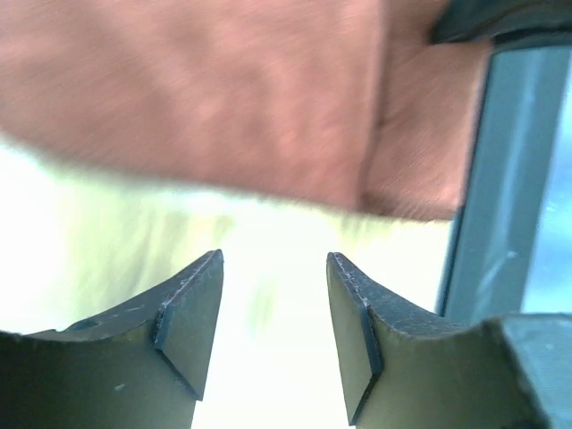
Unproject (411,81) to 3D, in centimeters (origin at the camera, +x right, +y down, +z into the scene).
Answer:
(7.1, -7.9, 19.9)

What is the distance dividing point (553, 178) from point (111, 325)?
43.3cm

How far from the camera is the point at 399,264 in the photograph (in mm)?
267

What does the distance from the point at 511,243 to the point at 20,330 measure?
38.6 centimetres

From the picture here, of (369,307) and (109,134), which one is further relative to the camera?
(109,134)

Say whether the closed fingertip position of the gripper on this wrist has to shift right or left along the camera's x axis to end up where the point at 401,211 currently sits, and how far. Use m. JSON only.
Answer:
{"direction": "right", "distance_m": 0.072}

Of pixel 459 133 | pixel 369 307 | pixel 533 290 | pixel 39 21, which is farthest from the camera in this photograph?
pixel 533 290

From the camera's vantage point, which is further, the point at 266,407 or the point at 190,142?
the point at 266,407

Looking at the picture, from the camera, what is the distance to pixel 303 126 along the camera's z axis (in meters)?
0.20

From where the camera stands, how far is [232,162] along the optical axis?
18.6 cm

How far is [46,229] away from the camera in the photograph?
0.15m

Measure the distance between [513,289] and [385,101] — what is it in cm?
26.3

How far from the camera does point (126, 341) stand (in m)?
0.06

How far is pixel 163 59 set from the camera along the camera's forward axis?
0.16 metres

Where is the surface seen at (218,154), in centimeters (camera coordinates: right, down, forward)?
(-3.6, -3.4, 18.1)

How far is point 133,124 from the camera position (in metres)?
0.16

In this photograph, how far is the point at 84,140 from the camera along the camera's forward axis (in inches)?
5.97

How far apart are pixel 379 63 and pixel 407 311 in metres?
0.18

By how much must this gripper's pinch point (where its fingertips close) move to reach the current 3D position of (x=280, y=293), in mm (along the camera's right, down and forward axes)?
(1, 29, 66)

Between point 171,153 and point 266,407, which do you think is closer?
point 171,153

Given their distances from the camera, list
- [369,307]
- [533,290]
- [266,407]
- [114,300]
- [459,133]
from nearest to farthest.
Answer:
[369,307]
[114,300]
[459,133]
[266,407]
[533,290]

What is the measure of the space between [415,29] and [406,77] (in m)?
0.03

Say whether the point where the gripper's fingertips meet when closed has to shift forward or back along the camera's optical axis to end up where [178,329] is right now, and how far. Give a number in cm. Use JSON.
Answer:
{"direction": "back", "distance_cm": 6.1}

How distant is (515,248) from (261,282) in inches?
10.92

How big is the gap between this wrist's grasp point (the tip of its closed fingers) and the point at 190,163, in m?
0.07

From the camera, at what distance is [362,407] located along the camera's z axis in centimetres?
8.2

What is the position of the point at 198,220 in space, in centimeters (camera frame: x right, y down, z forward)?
(-4.7, 0.0, 18.4)
